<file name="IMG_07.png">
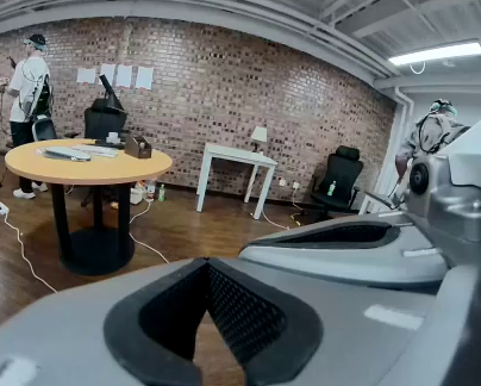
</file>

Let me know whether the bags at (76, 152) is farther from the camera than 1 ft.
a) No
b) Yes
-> b)
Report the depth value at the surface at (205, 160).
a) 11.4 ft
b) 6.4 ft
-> b)
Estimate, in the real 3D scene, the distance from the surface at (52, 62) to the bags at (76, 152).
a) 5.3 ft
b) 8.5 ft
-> b)
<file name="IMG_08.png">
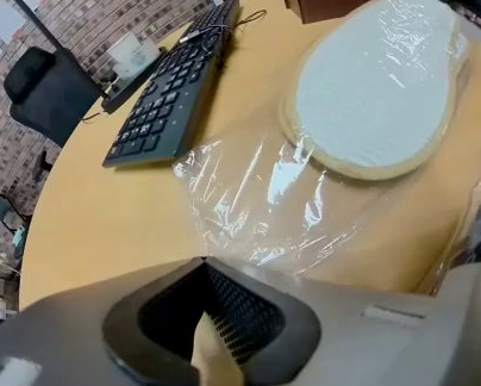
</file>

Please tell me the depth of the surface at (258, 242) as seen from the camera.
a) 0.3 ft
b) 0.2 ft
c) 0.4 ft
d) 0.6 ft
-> c)
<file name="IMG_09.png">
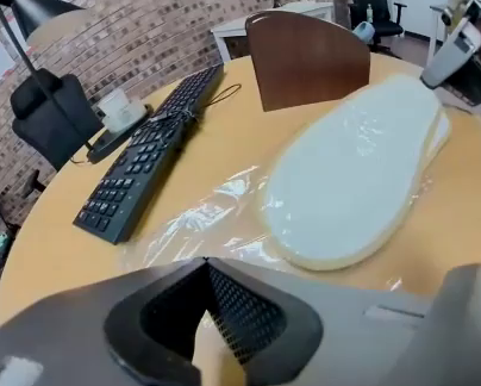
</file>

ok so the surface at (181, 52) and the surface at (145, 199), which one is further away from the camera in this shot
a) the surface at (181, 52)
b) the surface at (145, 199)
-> a)
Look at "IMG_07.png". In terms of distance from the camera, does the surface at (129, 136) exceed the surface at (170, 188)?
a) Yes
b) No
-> b)
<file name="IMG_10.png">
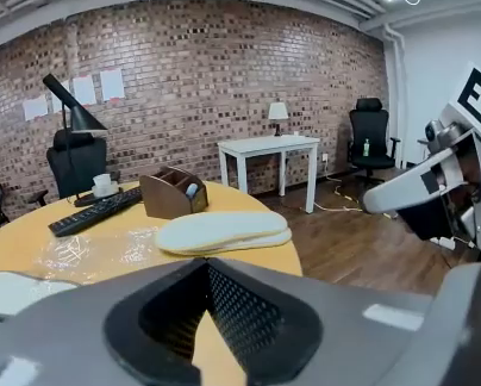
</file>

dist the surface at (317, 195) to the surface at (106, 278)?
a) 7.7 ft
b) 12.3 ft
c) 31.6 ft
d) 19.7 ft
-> a)
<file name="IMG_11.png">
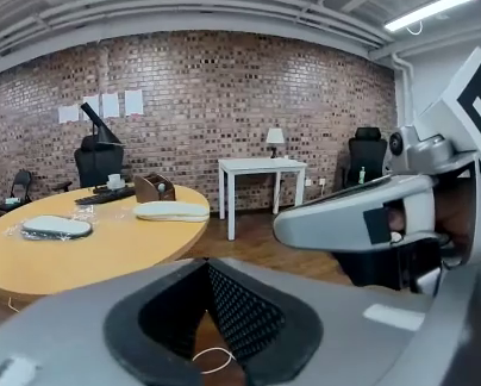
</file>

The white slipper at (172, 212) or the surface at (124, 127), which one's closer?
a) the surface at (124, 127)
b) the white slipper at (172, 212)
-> b)
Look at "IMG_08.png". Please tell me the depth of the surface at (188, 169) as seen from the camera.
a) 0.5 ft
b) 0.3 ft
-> a)
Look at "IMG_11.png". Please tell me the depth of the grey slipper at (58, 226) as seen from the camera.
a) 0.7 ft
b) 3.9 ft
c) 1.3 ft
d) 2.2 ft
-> c)
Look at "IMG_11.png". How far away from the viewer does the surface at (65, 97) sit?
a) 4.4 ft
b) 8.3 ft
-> a)
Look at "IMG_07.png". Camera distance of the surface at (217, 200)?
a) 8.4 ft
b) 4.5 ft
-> a)
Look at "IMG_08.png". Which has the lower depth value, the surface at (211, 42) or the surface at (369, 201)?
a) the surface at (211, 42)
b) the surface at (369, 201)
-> b)
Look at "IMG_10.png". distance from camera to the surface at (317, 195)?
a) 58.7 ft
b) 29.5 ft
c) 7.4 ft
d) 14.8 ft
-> c)
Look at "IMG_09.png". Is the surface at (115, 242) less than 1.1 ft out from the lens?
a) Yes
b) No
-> a)
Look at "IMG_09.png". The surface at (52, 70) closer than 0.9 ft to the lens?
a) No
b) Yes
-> a)
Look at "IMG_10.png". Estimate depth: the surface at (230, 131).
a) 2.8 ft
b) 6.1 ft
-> b)
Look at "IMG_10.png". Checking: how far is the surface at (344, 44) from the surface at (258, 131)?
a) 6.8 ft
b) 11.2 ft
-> a)
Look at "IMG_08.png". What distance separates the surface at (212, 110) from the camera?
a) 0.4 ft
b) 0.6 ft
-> b)
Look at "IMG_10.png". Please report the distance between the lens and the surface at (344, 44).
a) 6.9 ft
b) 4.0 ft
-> a)
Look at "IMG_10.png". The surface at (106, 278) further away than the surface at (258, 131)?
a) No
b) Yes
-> a)
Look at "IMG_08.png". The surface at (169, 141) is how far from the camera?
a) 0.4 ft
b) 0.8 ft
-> a)
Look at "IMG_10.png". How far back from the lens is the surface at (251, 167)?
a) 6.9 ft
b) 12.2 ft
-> a)
